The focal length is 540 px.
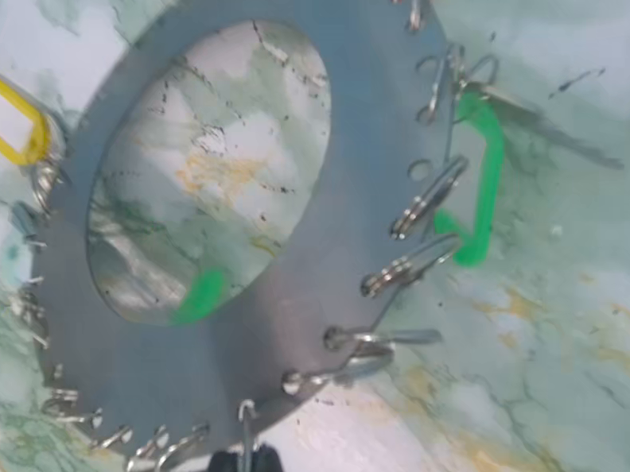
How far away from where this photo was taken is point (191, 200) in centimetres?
18.4

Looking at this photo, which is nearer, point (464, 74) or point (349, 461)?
point (464, 74)

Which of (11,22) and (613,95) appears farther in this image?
(11,22)

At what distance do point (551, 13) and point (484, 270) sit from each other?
71 millimetres

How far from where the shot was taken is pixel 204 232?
0.605 feet

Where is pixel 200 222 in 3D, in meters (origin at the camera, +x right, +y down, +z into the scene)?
(-0.040, -0.005, 0.184)

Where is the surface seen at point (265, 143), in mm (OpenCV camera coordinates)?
(-17, -30, 177)

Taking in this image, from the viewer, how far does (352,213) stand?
109 mm

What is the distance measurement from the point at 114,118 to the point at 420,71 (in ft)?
0.365

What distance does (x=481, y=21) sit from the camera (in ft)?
0.528

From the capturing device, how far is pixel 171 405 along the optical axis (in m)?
0.119

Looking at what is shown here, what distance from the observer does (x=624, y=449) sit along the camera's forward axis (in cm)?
16.8

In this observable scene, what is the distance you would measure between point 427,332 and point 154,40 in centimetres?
12.7

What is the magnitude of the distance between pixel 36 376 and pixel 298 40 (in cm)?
15.8

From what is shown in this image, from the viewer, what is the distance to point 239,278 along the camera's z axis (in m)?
0.184

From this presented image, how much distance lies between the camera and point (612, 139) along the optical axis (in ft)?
0.520

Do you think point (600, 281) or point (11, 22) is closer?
point (600, 281)

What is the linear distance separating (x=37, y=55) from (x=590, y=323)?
204 mm

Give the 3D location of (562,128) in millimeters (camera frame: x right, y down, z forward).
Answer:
(68, -30, 160)

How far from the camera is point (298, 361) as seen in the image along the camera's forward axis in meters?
0.106

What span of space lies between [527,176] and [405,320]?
53 millimetres
